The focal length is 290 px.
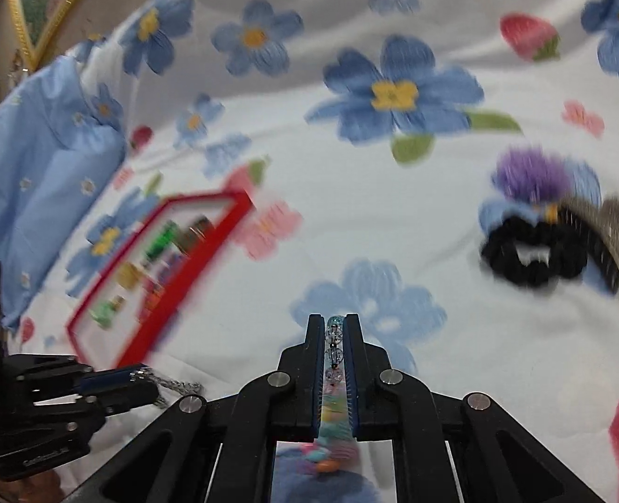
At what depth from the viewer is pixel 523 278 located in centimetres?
15.8

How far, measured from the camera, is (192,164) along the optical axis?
1.738 ft

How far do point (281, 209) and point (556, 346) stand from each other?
298 millimetres

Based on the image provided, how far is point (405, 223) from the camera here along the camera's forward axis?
0.798ft

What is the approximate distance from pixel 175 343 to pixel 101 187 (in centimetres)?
67.5

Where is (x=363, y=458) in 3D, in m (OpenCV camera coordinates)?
(0.028, 0.117, 0.129)

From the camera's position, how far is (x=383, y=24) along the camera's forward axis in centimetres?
37.5

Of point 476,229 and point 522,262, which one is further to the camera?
point 476,229

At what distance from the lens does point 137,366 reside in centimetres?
16.2

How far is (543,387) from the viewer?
0.374ft

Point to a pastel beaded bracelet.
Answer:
(334,350)

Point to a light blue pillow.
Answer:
(30, 189)

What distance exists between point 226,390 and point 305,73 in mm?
514

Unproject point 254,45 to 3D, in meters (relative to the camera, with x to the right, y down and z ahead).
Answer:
(-0.114, -0.396, 0.446)

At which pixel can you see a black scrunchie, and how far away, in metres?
(533, 254), 0.162 metres

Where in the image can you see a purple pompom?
(532, 173)

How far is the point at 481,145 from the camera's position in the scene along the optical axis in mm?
277

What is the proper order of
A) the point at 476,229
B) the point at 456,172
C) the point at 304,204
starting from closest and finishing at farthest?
the point at 476,229
the point at 456,172
the point at 304,204

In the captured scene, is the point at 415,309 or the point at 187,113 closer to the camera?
the point at 415,309

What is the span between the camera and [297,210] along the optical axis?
1.023 feet

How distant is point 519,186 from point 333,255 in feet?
0.615
